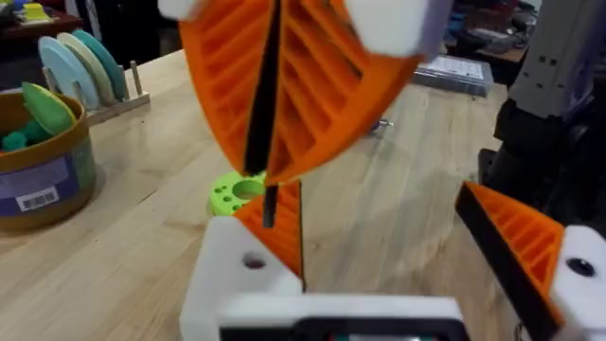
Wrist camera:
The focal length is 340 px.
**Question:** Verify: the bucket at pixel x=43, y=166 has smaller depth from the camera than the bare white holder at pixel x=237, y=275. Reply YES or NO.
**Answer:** NO.

